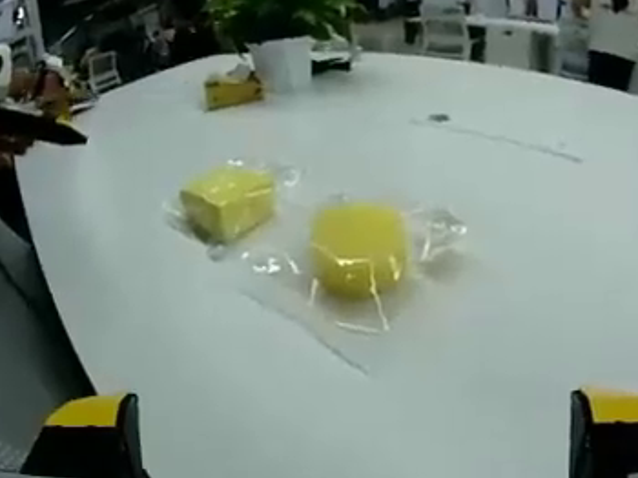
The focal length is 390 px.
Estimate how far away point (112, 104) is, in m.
1.161
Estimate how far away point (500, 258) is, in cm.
30.8
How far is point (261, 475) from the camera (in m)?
0.172
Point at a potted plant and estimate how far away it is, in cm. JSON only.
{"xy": [283, 8], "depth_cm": 73.1}
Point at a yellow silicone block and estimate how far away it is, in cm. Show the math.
Pixel: (356, 239)
Endpoints: (310, 251), (405, 251)
Apparent size = 405 - 310 = 95 px
Physical size ≈ 6.9 cm
Distance from the camera = focal length * physical size / apparent size = 390 * 6.9 / 95 = 28.3 cm
